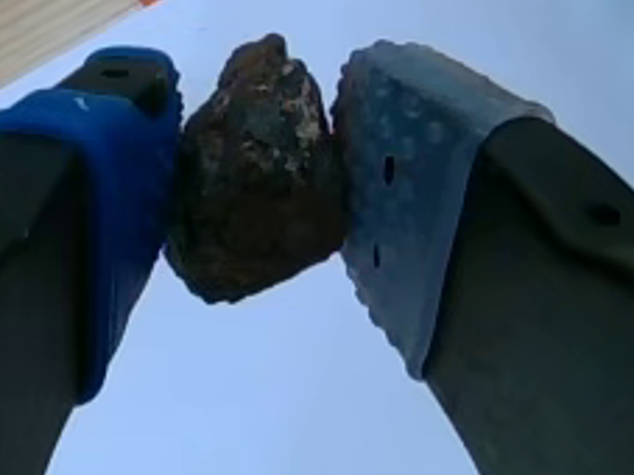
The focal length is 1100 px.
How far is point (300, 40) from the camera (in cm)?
33.6
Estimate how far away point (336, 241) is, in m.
0.13
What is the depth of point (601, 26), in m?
0.34
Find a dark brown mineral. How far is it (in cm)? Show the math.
Pixel: (258, 216)
Edge pixels: (255, 43), (255, 291)
Size in pixels = 291 - 43 = 248 px
True size ≈ 3.0 cm
Distance from the camera = focal length × true size / size in pixels = 1100 × 3.0 / 248 = 13.3 cm
